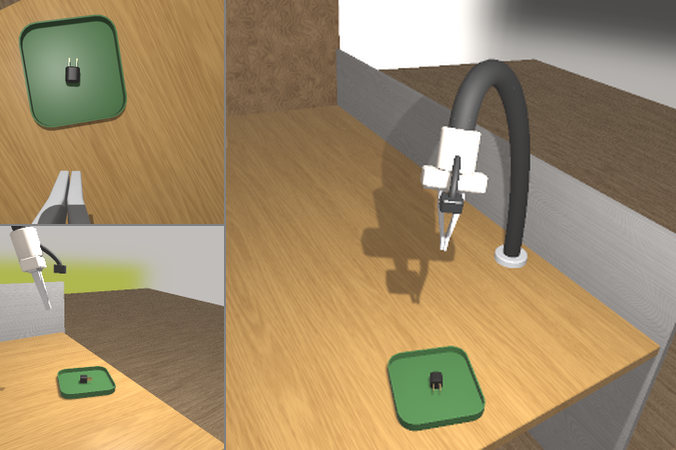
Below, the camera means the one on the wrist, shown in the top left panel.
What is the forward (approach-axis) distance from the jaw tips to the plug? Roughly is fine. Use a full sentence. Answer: To be level with the plug, the gripper must still advance 24 centimetres.
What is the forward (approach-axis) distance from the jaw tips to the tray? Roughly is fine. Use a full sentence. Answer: To be level with the tray, the gripper must still advance 28 centimetres.
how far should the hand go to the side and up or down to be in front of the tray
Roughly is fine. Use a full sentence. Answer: In the plane at right angles to the fingers, the tool must move to align with the tray by 2 centimetres right and 5 centimetres up.
